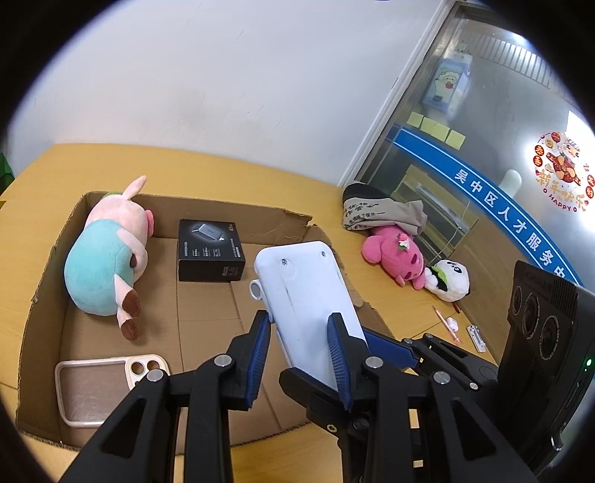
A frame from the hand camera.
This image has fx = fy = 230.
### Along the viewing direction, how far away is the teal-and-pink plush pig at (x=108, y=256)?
0.174 m

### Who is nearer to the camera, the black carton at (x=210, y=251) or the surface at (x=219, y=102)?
the black carton at (x=210, y=251)

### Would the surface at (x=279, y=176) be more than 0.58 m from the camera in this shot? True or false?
true

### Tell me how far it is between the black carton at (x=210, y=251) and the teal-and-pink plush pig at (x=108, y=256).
0.160 m

